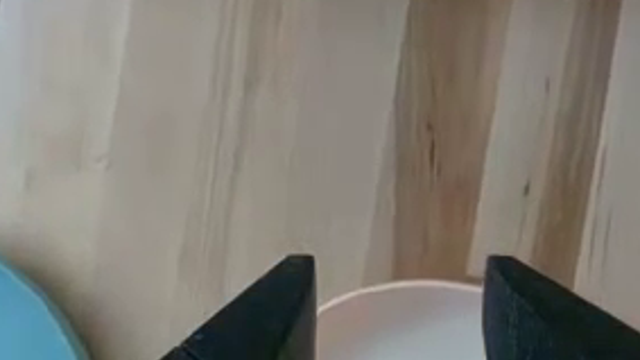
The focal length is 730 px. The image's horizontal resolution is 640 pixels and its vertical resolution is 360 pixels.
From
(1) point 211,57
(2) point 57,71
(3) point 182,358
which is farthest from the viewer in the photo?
(2) point 57,71

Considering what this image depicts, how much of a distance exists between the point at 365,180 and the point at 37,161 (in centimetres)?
16.9

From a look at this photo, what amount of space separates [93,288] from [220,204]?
7.9 cm

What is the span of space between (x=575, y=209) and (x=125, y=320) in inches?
8.51

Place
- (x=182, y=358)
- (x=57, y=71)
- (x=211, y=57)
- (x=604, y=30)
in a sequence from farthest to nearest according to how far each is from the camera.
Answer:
(x=57, y=71)
(x=211, y=57)
(x=604, y=30)
(x=182, y=358)

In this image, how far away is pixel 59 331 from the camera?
345mm

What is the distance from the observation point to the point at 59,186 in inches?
14.54

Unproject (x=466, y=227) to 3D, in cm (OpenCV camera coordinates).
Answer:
(6.4, 2.0, 31.6)

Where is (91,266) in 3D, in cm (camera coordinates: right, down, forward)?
(-11.2, 4.2, 36.5)

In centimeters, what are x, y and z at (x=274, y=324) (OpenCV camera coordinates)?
(-0.5, 1.6, 8.1)

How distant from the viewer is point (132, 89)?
0.358 m

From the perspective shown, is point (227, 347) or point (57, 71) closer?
point (227, 347)

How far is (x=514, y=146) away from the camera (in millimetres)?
310

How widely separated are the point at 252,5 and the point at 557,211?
0.166 m

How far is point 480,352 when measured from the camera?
31.3 centimetres

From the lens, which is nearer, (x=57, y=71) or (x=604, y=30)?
(x=604, y=30)

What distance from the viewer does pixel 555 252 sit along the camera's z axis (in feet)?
1.003

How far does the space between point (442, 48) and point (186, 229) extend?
5.73 inches

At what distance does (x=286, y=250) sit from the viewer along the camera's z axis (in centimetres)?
33.8

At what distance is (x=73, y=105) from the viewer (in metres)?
0.367

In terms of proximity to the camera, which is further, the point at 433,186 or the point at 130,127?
the point at 130,127

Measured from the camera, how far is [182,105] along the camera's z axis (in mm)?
351
